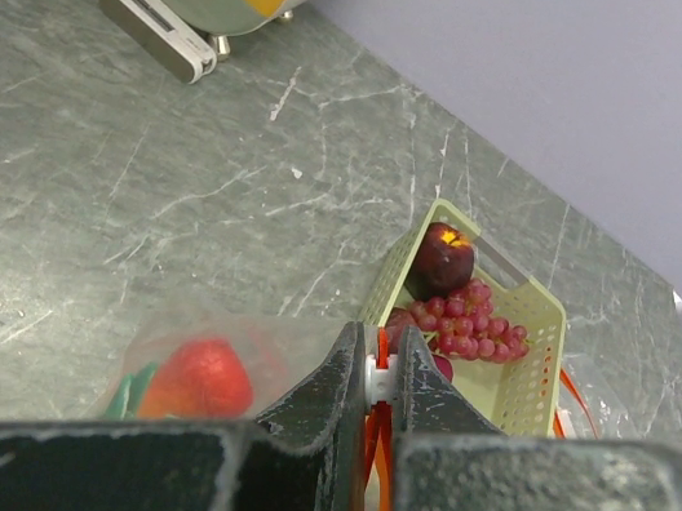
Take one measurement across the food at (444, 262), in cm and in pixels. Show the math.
Real size ≈ 7.6 cm
Edges: (428, 299), (458, 231)
Apparent size = √((458 - 428)² + (299 - 231)²) = 74 px
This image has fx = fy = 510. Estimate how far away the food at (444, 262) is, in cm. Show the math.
Distance = focal length × real size / apparent size = 510 × 7.6 / 74 = 52.4 cm
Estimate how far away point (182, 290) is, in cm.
40.5
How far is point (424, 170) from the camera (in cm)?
66.3
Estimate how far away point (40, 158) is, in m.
0.38
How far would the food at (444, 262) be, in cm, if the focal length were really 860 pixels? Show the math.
Distance = focal length × real size / apparent size = 860 × 7.6 / 74 = 88.3 cm
